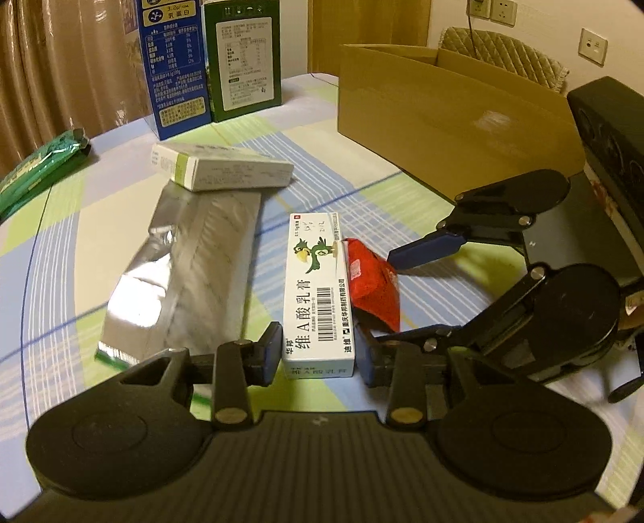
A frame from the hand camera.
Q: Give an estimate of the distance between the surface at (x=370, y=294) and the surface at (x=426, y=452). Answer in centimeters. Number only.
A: 12.0
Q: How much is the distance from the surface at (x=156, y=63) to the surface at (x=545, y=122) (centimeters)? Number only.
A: 44.3
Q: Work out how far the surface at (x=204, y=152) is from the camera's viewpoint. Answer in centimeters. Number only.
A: 20.7
